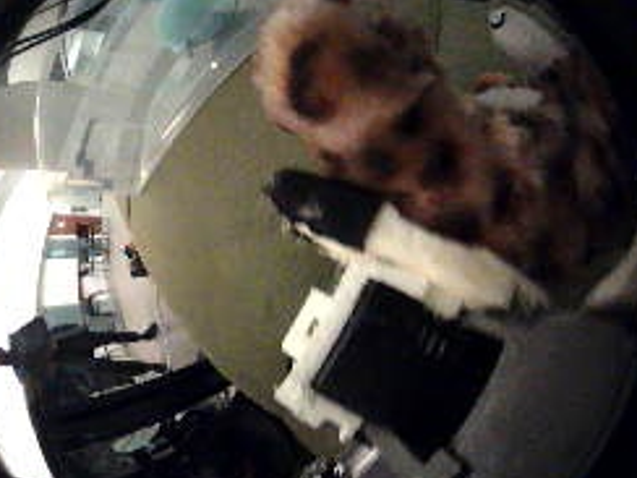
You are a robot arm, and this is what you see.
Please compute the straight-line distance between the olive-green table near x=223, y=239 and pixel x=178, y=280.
4.5 inches
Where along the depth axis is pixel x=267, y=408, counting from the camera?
5.6 inches
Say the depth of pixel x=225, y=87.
6.5 inches
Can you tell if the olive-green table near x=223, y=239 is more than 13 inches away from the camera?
no
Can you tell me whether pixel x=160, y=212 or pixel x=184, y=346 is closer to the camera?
pixel x=160, y=212
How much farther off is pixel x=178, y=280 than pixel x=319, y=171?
3.4 inches
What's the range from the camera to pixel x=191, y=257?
7.3 inches
